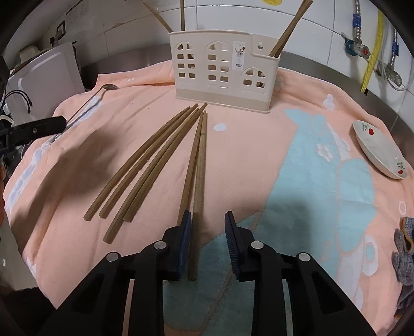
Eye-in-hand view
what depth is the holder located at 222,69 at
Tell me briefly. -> Maybe 22.0 cm.
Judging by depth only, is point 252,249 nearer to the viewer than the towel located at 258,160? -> Yes.
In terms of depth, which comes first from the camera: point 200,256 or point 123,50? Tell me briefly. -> Point 200,256 is closest.
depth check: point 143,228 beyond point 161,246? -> Yes.
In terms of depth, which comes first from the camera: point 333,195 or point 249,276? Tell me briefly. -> The nearer one is point 249,276.
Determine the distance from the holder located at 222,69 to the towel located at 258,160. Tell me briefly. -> Somewhere around 16.5 cm.
